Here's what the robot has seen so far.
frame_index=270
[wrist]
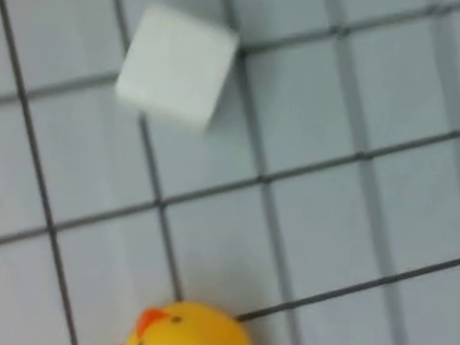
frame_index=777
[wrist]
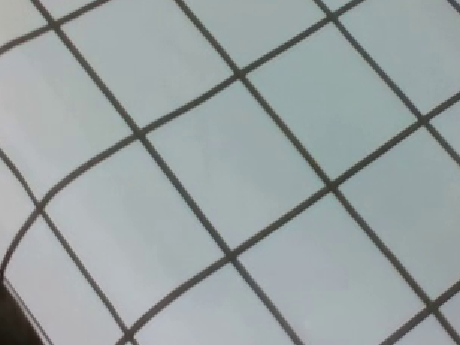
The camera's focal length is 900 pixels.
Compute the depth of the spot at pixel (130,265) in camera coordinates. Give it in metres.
0.274
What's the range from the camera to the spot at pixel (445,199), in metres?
0.291
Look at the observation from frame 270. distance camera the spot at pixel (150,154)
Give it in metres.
0.361
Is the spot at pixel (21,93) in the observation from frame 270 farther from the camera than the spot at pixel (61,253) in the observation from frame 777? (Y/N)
Y.
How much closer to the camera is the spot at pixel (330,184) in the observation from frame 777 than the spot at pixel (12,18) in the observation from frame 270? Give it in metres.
0.065
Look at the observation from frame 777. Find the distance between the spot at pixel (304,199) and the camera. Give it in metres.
0.286
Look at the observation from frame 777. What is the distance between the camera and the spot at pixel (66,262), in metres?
0.278
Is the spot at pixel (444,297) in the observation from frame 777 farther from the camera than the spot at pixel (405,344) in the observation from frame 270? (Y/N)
N.
